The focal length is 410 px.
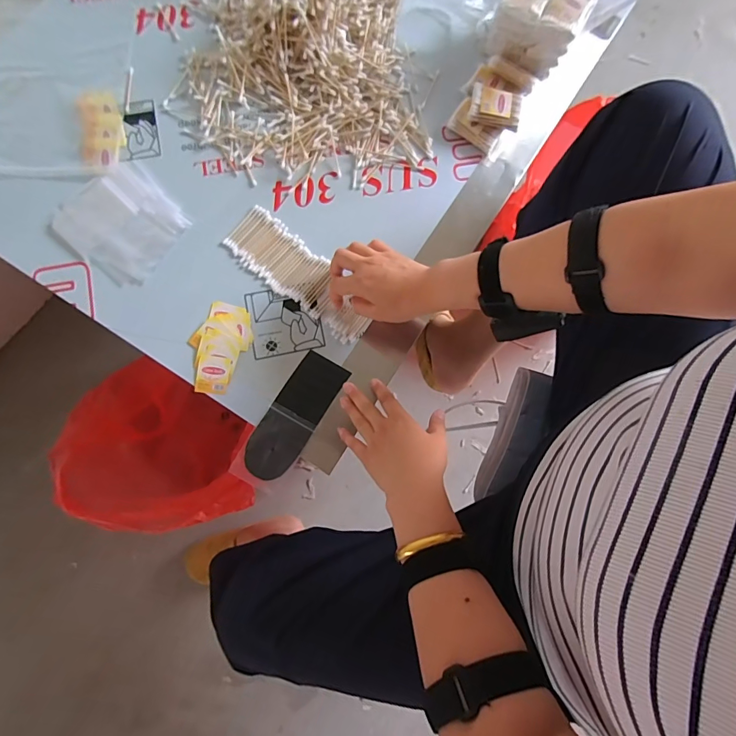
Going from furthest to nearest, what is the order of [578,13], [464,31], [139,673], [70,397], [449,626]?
[70,397], [139,673], [464,31], [578,13], [449,626]

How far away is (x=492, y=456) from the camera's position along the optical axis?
1.786 feet

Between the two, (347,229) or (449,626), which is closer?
(449,626)

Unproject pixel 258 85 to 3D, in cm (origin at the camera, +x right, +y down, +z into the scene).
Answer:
(-15.7, -40.4, 59.3)

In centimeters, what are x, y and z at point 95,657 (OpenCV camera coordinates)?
(-56.4, 60.0, 85.7)

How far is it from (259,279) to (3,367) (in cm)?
85.8

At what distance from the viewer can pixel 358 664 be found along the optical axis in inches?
16.26

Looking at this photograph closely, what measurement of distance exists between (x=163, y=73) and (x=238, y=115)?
138 mm

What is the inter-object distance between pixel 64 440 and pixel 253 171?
538 mm

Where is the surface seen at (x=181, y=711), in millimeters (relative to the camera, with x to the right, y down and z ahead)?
(-380, 699, 843)

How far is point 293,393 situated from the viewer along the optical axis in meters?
0.53

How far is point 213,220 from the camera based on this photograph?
0.56 metres

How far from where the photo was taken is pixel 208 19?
2.038ft

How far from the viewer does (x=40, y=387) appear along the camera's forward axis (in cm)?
98.1

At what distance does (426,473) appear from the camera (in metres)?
0.39

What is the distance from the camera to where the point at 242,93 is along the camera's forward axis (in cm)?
59.1

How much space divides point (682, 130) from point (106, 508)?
934mm

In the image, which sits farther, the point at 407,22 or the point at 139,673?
the point at 139,673

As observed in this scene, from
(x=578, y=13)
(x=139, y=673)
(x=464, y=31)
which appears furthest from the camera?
(x=139, y=673)

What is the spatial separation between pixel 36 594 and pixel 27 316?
0.63 meters

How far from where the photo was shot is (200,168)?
0.58 meters

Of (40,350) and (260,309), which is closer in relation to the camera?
(260,309)

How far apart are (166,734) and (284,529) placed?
480 millimetres
